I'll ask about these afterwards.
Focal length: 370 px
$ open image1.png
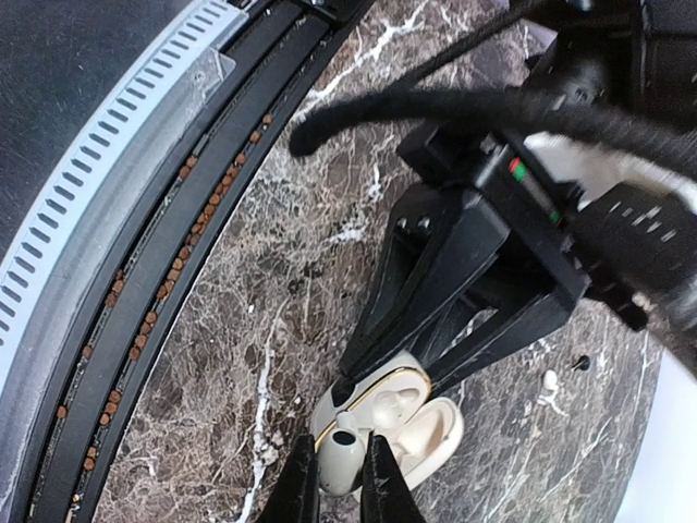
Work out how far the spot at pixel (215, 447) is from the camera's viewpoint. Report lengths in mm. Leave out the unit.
220

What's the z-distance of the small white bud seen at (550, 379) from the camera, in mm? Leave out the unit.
336

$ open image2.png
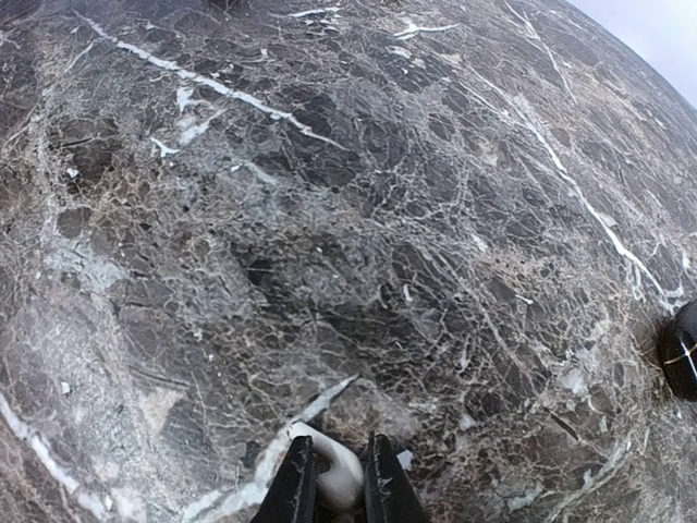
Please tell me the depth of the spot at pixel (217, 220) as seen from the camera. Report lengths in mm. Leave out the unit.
135

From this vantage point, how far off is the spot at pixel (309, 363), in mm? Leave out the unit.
116

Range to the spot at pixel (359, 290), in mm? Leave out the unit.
129

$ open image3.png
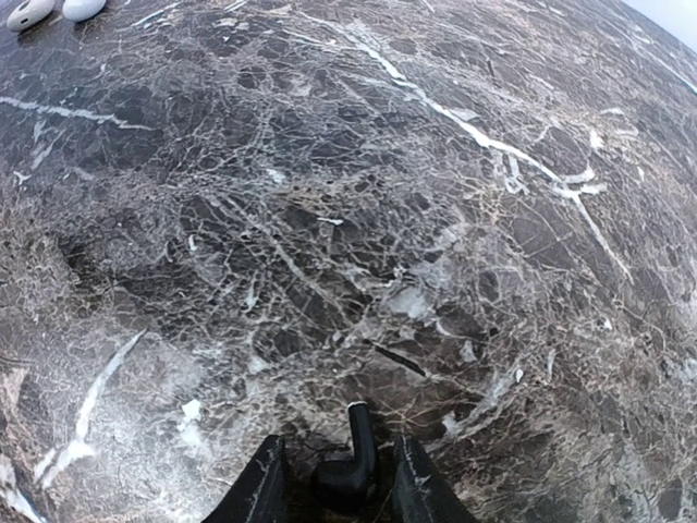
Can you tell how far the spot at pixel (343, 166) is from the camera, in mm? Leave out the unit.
140

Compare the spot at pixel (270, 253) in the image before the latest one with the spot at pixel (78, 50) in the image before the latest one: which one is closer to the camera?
spot at pixel (270, 253) in the image before the latest one

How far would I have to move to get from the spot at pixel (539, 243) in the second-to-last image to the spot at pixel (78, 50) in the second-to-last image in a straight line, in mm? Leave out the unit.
297

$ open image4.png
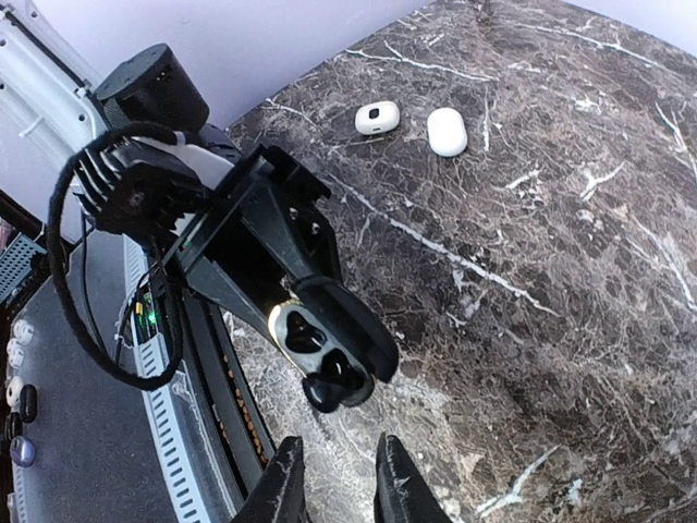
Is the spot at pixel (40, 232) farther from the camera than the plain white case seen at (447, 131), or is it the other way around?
spot at pixel (40, 232)

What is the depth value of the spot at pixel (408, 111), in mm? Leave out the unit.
424

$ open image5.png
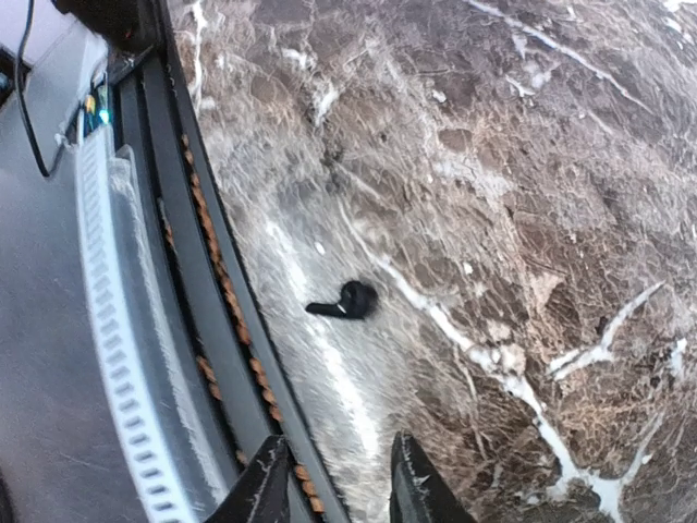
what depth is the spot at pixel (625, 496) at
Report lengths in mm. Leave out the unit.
111

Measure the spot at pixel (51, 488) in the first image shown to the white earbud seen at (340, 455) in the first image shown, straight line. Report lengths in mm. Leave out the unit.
242

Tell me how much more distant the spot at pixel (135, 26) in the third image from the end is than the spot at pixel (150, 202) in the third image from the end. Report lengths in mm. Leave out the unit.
66

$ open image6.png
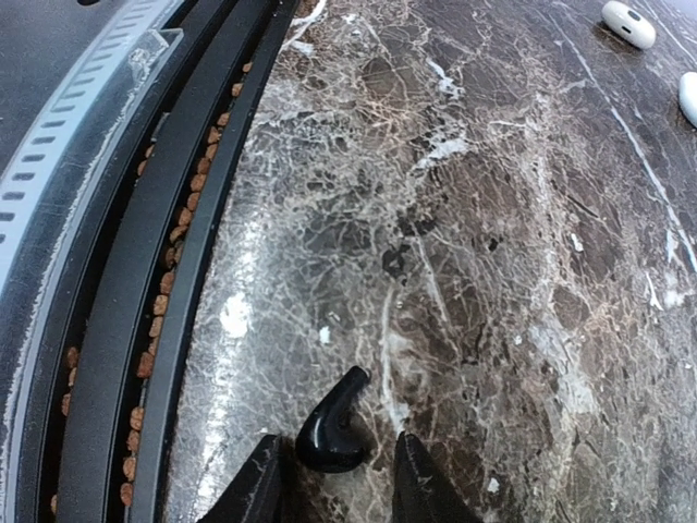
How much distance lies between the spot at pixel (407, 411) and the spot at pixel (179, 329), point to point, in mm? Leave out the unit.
75

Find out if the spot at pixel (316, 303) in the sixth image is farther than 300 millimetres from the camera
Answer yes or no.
No

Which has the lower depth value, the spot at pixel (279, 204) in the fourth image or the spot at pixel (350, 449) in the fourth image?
spot at pixel (279, 204) in the fourth image

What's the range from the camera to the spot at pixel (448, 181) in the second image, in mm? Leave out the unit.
158

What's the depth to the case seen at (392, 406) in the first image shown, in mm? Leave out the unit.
127

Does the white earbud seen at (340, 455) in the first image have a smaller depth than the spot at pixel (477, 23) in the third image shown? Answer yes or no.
Yes

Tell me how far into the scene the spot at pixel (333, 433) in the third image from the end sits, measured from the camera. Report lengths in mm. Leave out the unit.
268

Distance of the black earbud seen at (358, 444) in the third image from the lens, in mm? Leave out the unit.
92

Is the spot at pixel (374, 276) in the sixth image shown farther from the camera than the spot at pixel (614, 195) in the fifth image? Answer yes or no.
No

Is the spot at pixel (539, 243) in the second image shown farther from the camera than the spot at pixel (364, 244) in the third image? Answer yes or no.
Yes

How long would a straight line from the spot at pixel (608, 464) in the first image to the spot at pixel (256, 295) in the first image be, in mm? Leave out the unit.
536

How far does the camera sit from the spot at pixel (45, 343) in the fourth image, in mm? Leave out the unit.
488

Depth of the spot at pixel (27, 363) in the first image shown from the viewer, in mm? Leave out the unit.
177

